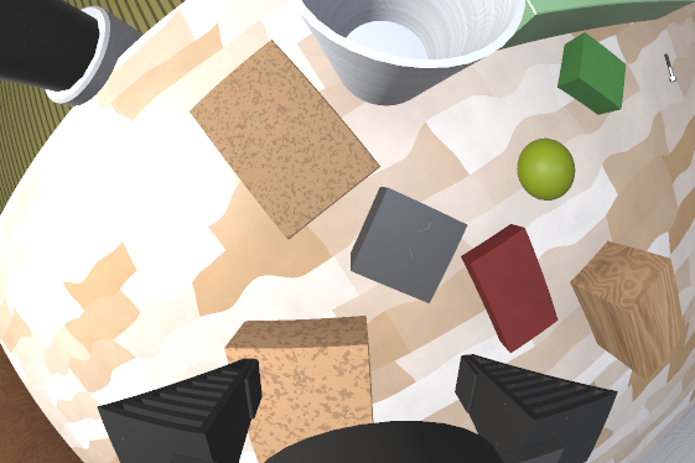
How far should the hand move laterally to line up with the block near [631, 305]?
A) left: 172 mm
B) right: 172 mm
B

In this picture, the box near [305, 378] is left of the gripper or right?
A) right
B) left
B

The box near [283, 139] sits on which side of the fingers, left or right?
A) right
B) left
B

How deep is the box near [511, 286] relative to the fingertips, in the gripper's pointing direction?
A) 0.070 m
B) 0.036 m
A

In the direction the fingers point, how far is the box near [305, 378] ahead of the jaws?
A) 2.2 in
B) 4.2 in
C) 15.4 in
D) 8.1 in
A

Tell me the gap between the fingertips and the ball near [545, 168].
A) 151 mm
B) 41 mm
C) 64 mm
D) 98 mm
A

